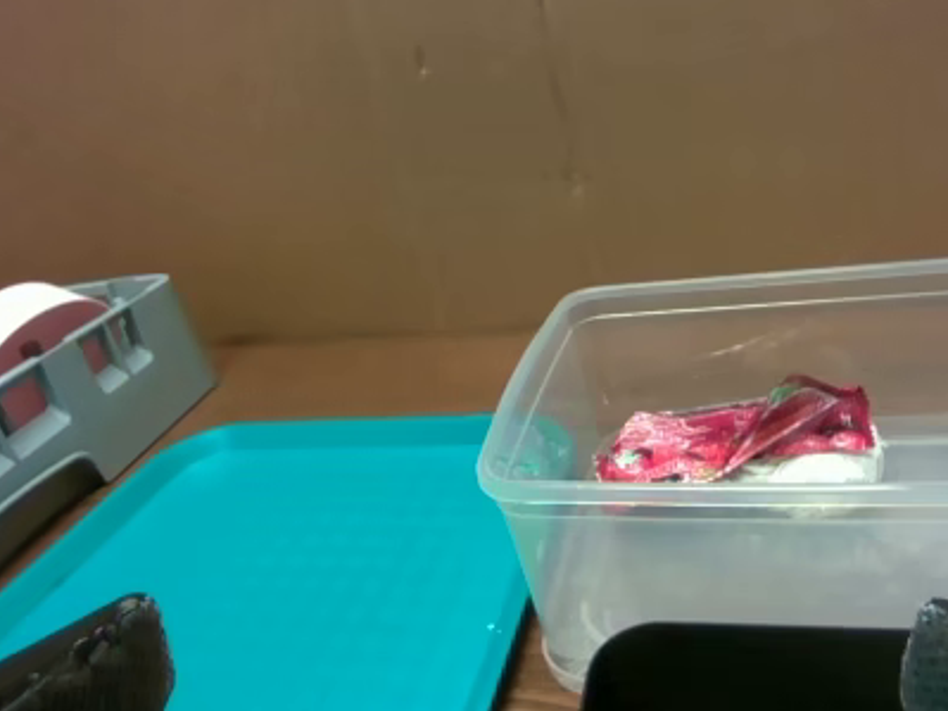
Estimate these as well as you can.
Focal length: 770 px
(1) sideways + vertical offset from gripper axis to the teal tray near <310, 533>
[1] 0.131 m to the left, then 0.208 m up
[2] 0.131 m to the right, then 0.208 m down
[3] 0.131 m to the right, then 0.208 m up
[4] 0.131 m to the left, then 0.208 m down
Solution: 4
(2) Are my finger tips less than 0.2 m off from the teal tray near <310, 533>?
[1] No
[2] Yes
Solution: 1
